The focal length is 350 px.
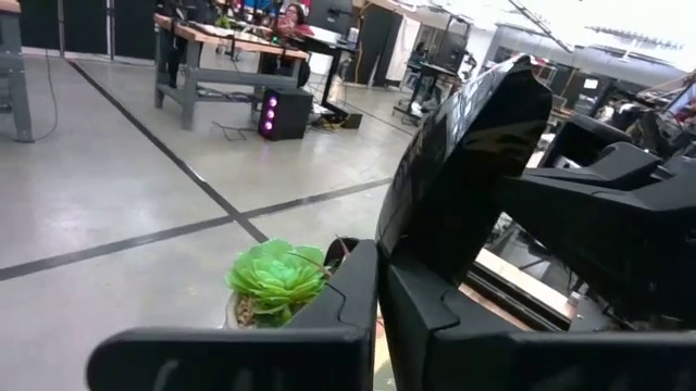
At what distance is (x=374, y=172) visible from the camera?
3587mm

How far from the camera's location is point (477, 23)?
537.3 cm

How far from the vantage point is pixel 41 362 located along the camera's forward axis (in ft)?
3.724

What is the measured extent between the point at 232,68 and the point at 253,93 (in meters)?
0.306

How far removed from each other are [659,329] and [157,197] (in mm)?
2386

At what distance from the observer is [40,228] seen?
5.374ft

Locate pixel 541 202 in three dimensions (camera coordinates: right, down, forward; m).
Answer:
(0.077, 0.002, 0.142)

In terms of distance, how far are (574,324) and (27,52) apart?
17.134 ft

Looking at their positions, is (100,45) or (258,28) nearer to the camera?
(258,28)

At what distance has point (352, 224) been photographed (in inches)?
99.88

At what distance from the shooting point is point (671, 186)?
5.65 inches

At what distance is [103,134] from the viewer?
104.03 inches

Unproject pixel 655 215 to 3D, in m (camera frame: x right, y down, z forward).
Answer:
(0.115, 0.007, 0.132)

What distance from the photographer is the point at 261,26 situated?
3439 mm

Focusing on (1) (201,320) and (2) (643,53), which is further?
(2) (643,53)

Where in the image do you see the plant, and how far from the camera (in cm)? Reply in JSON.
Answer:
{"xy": [274, 278], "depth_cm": 31.8}

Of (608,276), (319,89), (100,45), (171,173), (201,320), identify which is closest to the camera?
(608,276)

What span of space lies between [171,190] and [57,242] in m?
0.723

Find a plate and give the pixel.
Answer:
[468, 163]
